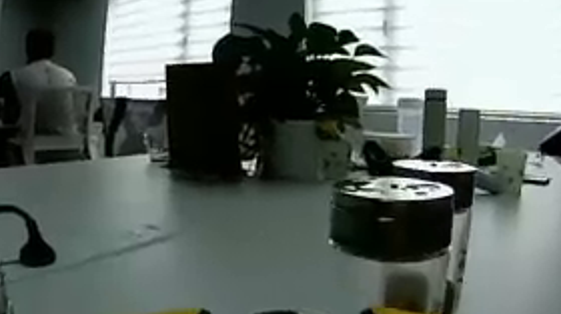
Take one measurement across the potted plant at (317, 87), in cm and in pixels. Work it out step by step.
Physical size ≈ 31.6 cm
Endpoints: (243, 120), (375, 62)
Size in the image = √((375 − 243)² + (120 − 62)²) = 144 px
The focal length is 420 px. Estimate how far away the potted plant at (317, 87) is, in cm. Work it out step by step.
Depth = focal length × physical size / size in the image = 420 × 31.6 / 144 = 92.2 cm
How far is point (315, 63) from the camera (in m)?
0.894
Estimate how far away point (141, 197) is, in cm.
65.7
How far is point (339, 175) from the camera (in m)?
0.922
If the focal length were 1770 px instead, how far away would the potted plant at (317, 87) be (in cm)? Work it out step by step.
Depth = focal length × physical size / size in the image = 1770 × 31.6 / 144 = 388.4 cm
